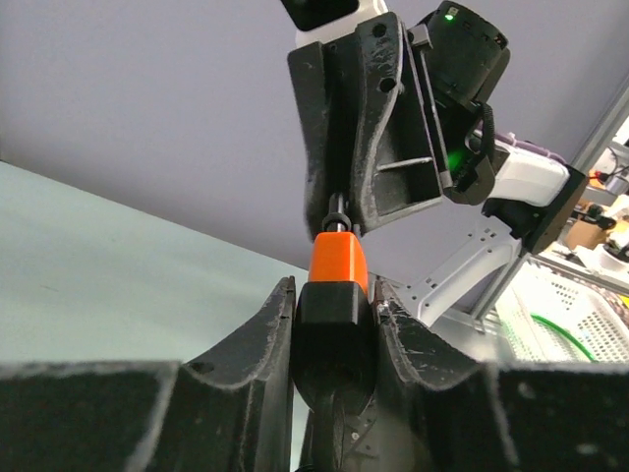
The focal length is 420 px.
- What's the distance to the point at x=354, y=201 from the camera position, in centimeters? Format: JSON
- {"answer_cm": 17}
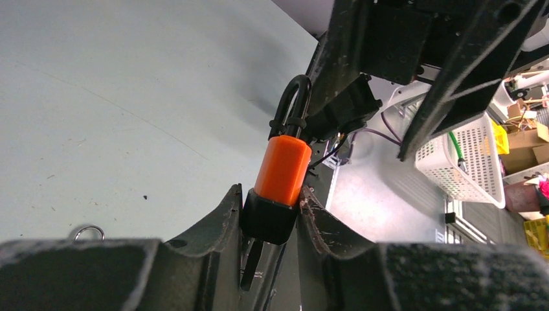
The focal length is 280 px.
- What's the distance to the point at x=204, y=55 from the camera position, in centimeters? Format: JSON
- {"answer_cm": 49}
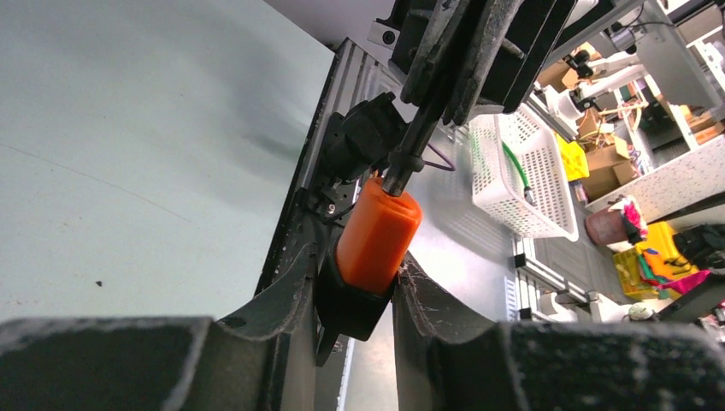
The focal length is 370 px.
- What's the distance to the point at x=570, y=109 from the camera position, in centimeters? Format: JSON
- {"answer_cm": 126}
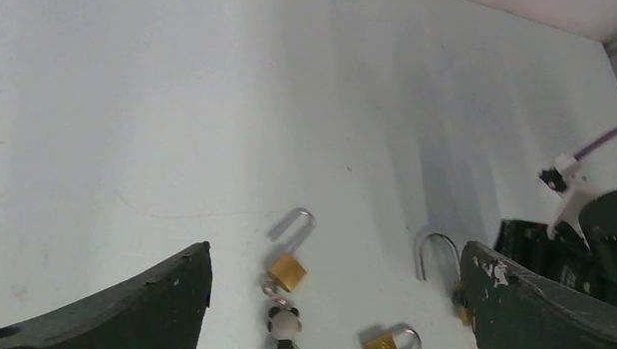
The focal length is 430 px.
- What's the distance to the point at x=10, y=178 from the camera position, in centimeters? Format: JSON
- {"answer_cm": 36}
